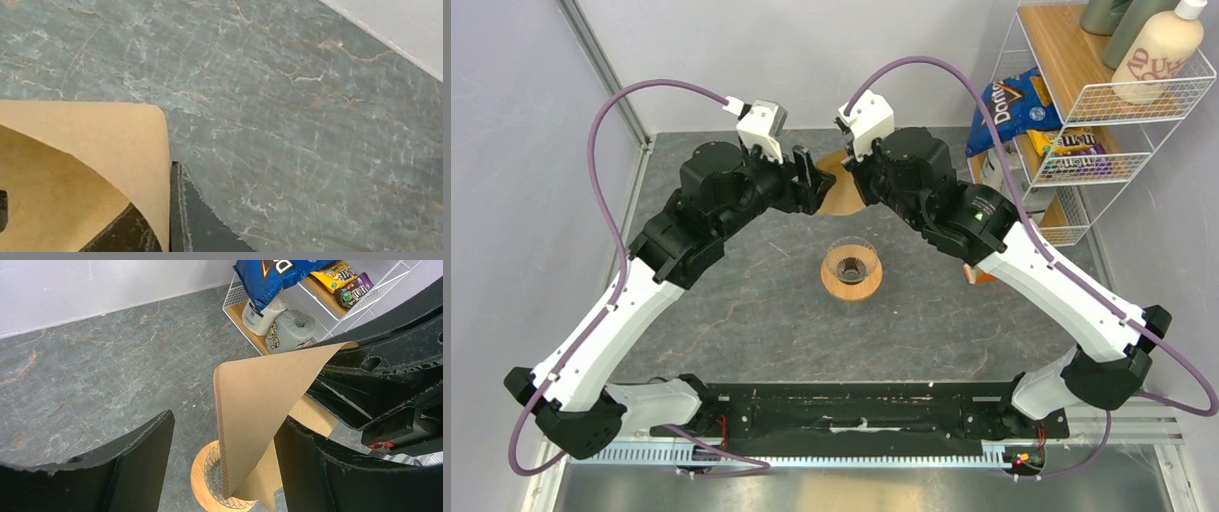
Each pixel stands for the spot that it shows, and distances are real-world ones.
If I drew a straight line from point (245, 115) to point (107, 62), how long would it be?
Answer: 17.3 cm
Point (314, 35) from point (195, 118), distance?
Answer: 20.7 cm
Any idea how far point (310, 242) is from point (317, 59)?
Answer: 23.5 cm
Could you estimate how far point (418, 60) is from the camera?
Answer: 70.2 cm
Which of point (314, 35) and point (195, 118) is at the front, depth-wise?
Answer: point (195, 118)
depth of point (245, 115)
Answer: 60.5 cm
